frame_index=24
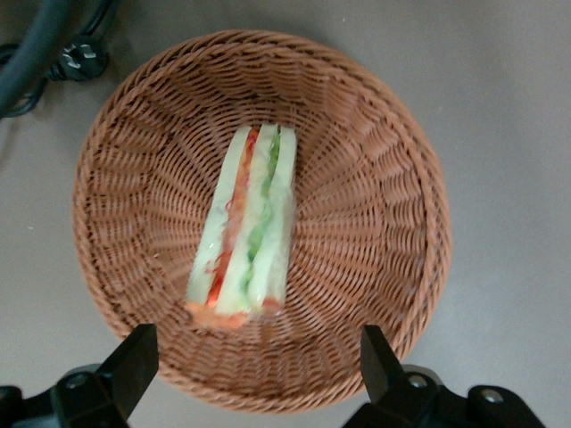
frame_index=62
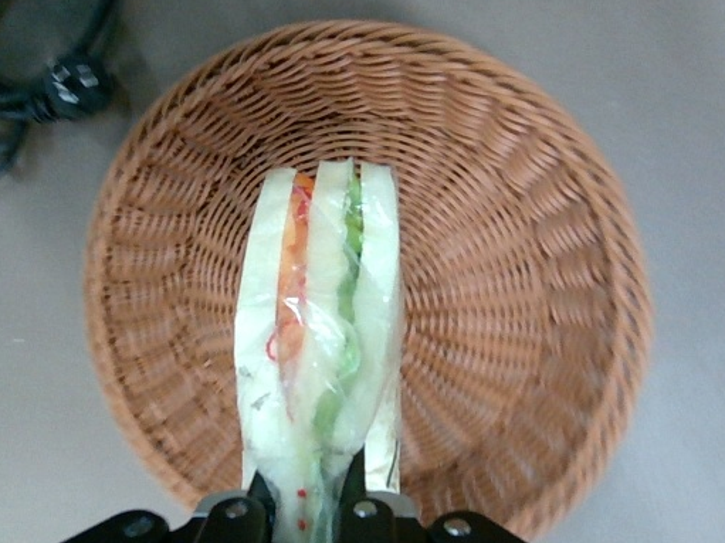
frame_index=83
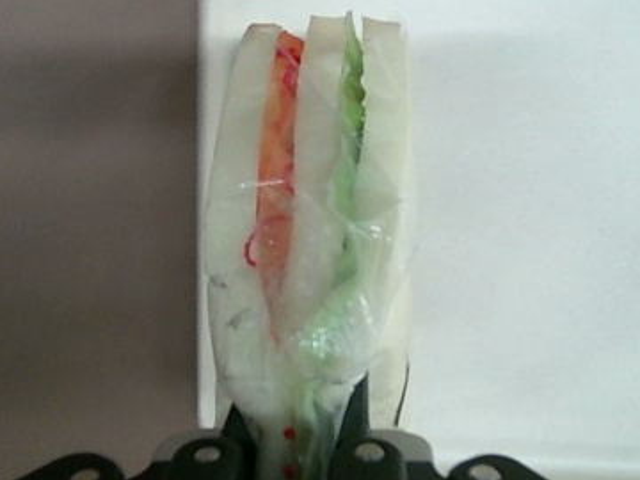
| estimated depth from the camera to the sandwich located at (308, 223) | 13.0 centimetres. |
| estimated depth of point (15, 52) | 26.5 centimetres. |
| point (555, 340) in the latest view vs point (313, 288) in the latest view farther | Point (555, 340) in the latest view. |
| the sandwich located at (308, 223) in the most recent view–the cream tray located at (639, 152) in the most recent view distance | 19.1 centimetres. |
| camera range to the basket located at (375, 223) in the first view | 27.7 centimetres. |
